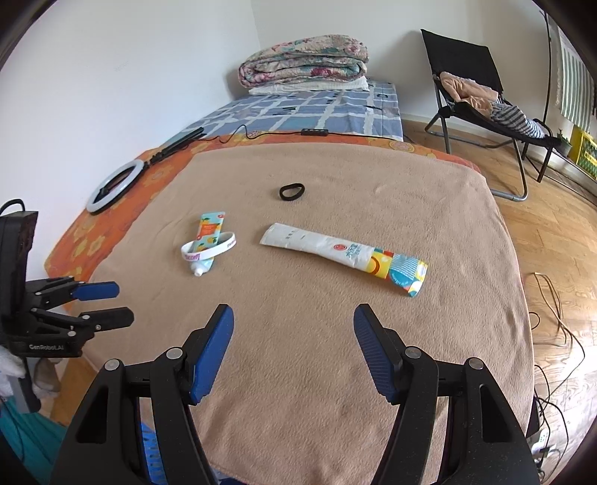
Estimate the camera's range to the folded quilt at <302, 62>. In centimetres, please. 90.4 centimetres.
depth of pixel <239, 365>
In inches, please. Somewhere near 7.5 inches.
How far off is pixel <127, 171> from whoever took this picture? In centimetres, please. It's roughly 59.8 centimetres from the lens.
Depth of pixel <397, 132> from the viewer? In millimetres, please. 523 millimetres from the camera.
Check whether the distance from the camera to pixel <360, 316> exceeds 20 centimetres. Nope.
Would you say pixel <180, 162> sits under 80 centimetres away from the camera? Yep.
